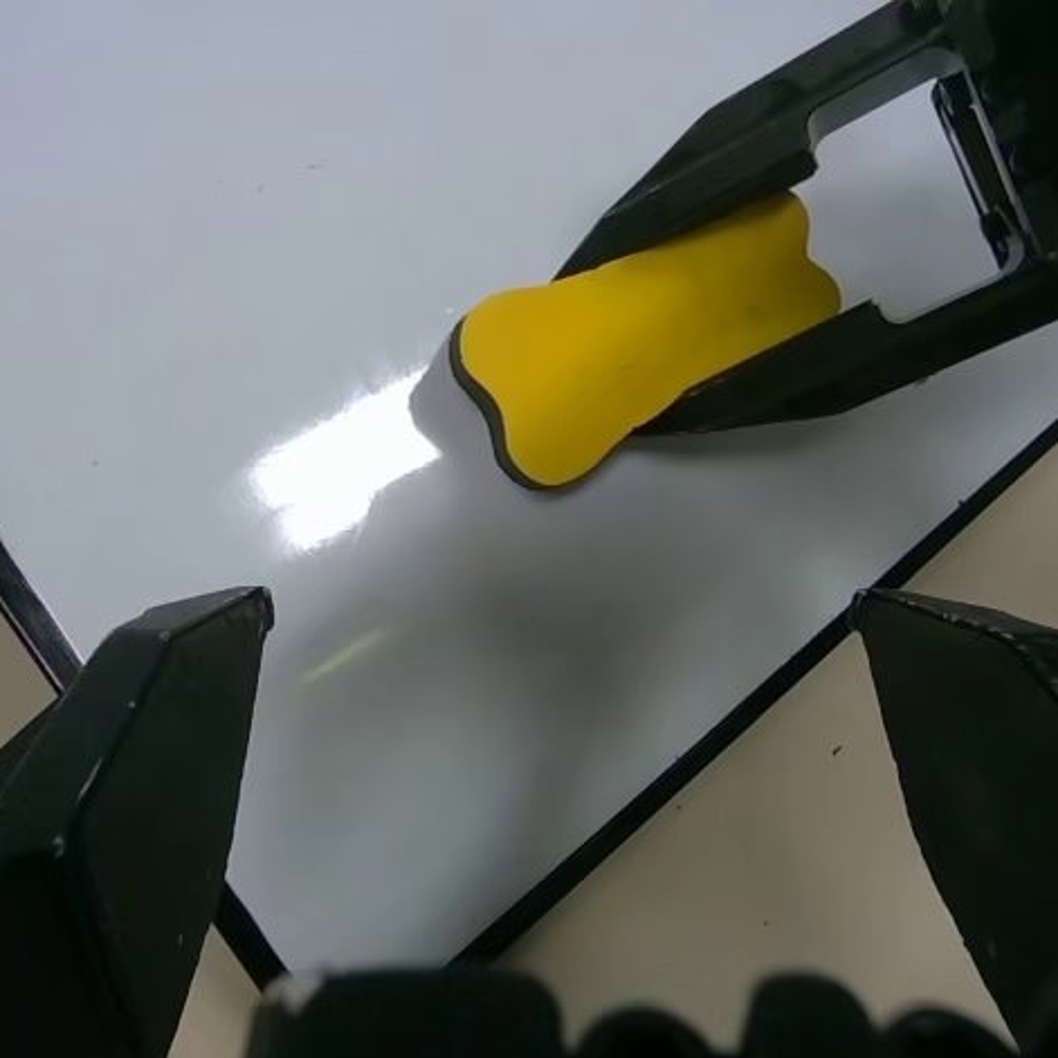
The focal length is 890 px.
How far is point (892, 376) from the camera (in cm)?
13.9
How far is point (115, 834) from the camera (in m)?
0.064
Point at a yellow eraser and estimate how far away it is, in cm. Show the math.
Location: (571, 360)
Edges: (483, 413), (804, 252)
Apparent span = √((804 − 483)² + (413 − 252)²) = 359 px
True span ≈ 6.3 cm
Depth = focal length × true span ÷ apparent span = 890 × 6.3 ÷ 359 = 15.6 cm
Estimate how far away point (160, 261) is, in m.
0.143
